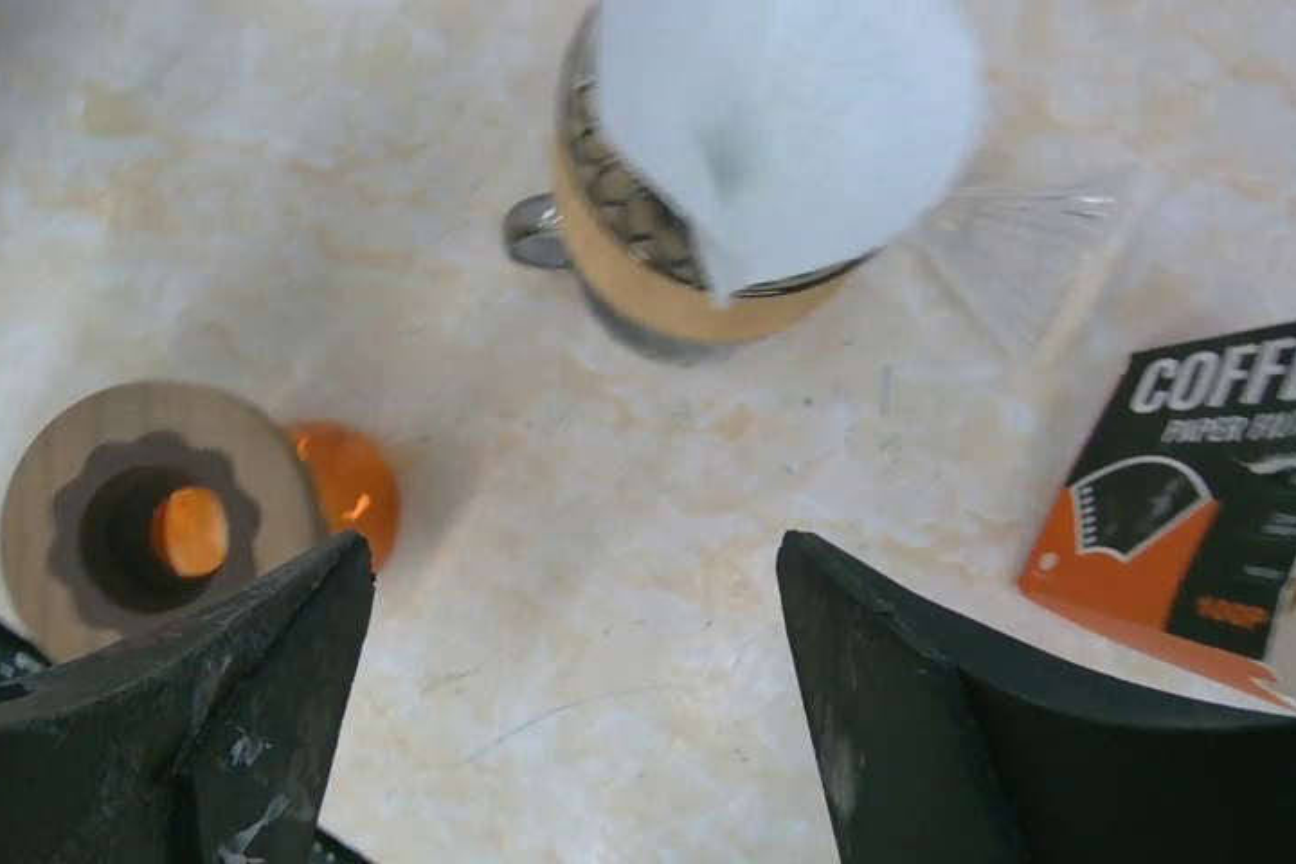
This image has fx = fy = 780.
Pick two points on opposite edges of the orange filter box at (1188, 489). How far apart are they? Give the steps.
Real span ≈ 13.9 cm
Edges: (1153, 655), (1222, 337)
Span in pixels = √((1222 - 1153)² + (655 - 337)²) = 325 px
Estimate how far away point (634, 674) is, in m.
0.382
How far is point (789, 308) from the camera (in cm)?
27.5
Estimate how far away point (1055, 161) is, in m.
0.389
